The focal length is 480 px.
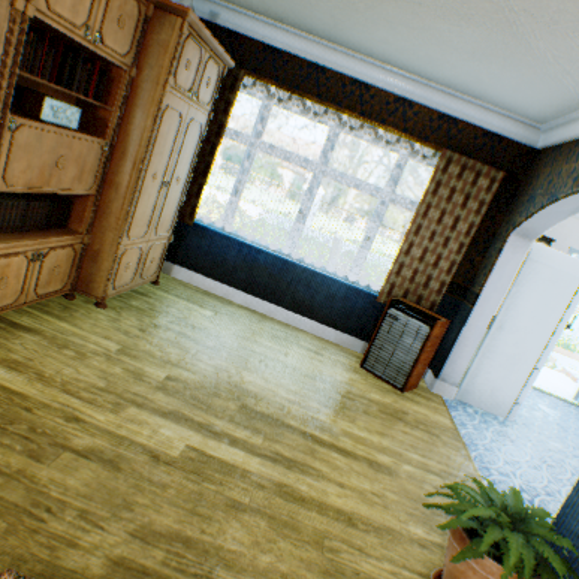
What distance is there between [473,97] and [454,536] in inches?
182

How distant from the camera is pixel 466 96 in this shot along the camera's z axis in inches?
212

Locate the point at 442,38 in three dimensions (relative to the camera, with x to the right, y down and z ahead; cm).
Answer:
(127, -209, 411)

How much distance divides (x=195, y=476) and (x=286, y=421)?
1.13 metres

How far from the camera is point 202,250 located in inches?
242

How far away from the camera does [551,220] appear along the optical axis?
4856mm

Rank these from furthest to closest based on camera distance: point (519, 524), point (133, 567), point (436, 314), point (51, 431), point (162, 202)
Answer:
point (436, 314), point (162, 202), point (51, 431), point (519, 524), point (133, 567)

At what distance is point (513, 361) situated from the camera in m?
5.64

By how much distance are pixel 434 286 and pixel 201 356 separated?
305 centimetres

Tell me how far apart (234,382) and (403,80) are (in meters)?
3.86

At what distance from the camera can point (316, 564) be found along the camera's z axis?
7.62 ft

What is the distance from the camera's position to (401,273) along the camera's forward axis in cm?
581

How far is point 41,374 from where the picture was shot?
3011mm

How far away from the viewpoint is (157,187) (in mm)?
4642

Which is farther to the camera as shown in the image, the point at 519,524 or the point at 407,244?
the point at 407,244

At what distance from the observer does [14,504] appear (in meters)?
2.01

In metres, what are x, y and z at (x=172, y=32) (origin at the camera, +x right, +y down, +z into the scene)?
(-0.92, -2.02, 3.88)

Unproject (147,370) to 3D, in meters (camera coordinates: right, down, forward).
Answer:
(-1.07, 0.62, 3.59)

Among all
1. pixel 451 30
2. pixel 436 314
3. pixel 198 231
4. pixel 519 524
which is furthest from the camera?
pixel 198 231

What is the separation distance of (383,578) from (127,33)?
13.2 feet

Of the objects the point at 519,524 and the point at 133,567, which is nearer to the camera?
the point at 133,567

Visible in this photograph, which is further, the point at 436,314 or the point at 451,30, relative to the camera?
the point at 436,314

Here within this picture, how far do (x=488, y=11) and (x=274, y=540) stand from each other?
3.62 m
